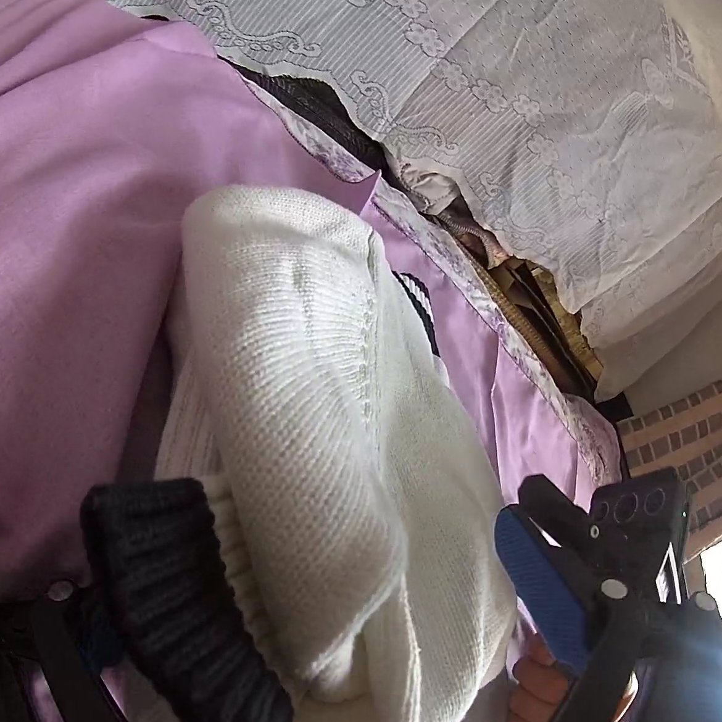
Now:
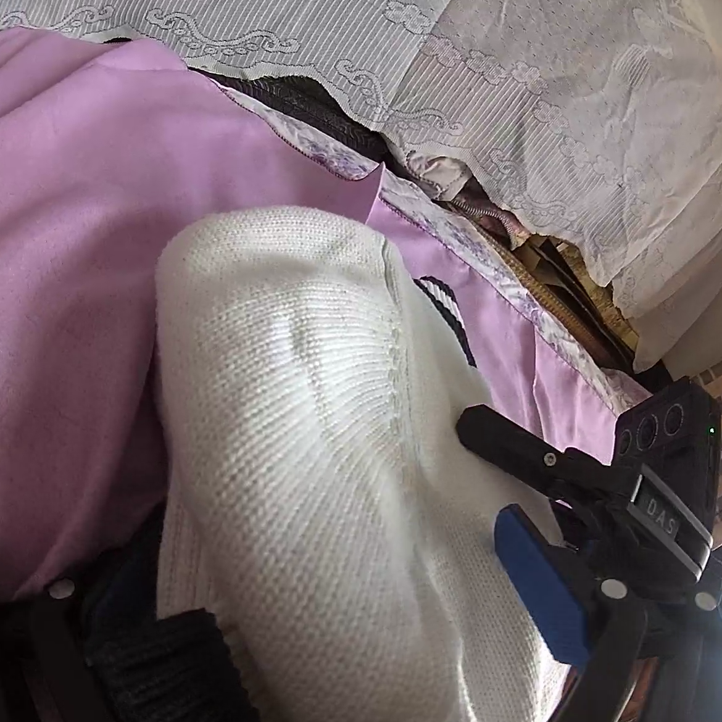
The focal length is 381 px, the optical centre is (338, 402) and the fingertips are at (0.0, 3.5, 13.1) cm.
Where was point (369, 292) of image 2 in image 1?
[353, 265]
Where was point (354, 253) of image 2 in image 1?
[345, 236]
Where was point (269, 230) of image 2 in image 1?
[279, 204]
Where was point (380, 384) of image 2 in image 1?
[354, 335]
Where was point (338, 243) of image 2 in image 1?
[333, 225]
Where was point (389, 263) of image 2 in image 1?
[373, 249]
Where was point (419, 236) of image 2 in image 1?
[402, 241]
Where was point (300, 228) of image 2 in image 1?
[303, 208]
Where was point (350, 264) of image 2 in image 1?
[340, 244]
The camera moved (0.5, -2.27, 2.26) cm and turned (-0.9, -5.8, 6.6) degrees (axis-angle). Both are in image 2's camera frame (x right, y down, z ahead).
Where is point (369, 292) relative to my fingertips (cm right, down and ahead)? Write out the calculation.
Match in image 1: (353, 265)
Lens distortion: too large to triangulate
Estimated depth: about 13.2 cm
Right of the camera: about 1.1 cm
Down from the camera: about -4.0 cm
Offset = (right, down, depth) - fingertips = (1.1, -4.0, 13.2) - (0.0, 3.5, 13.1) = (1.1, -7.5, 0.1) cm
Between the fingers? no
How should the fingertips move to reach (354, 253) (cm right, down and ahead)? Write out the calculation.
Match in image 1: (345, 236)
Lens distortion: too large to triangulate
Estimated depth: about 14.0 cm
Right of the camera: about 0.6 cm
Down from the camera: about -5.8 cm
Offset = (right, down, depth) - fingertips = (0.6, -5.8, 14.0) - (0.0, 3.5, 13.1) = (0.6, -9.3, 0.9) cm
Between the fingers? no
